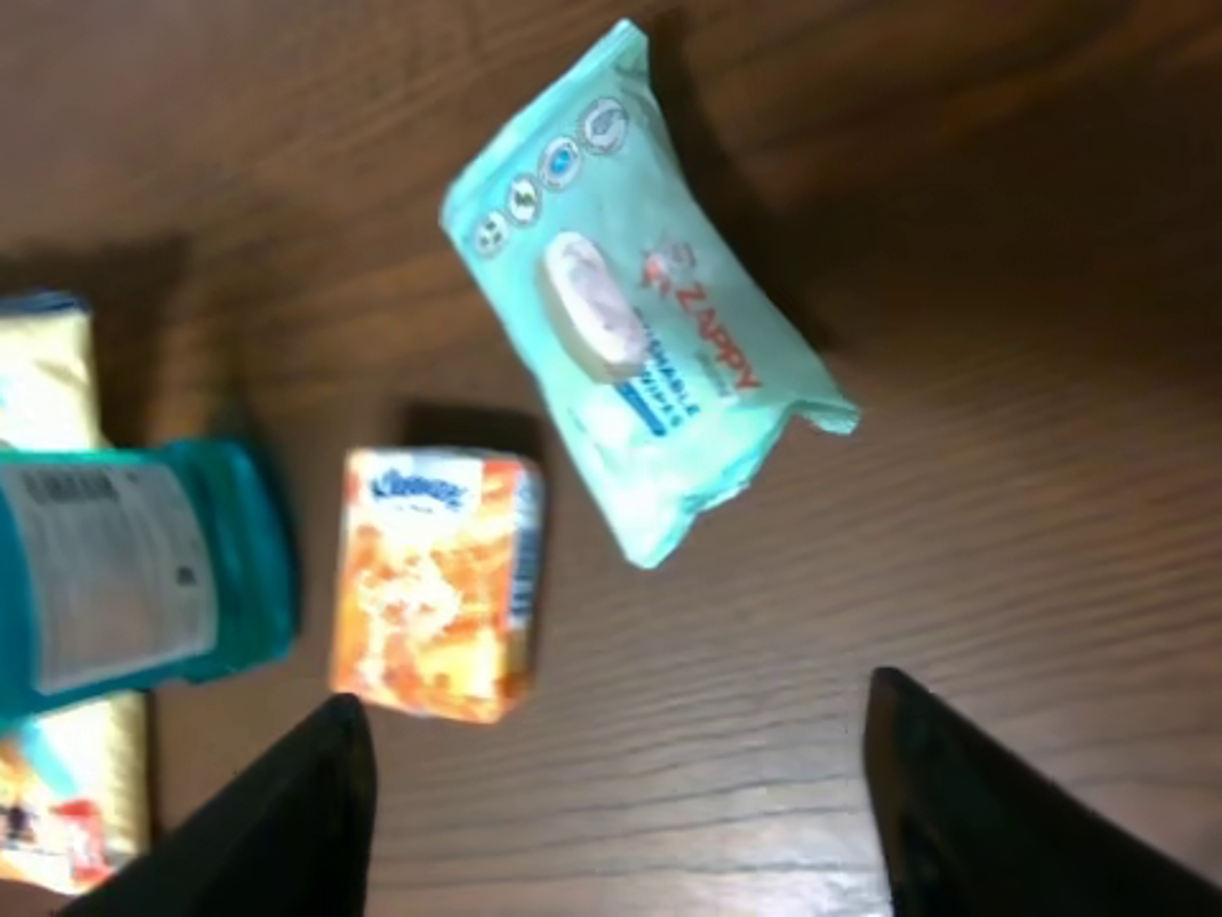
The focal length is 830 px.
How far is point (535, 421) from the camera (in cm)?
25.7
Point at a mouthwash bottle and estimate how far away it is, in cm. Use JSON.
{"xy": [24, 582], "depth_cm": 18.9}
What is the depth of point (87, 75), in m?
0.318
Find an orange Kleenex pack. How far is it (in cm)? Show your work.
Position in the image: (441, 505)
Opposite edges: (425, 715), (447, 449)
Apparent size = √((447 - 425)² + (715 - 449)²) = 267 px
Real size ≈ 7.7 cm
Depth = focal length × real size / apparent size = 830 × 7.7 / 267 = 23.9 cm
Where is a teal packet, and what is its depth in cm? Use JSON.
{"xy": [673, 368], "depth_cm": 20.2}
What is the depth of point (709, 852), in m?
0.237
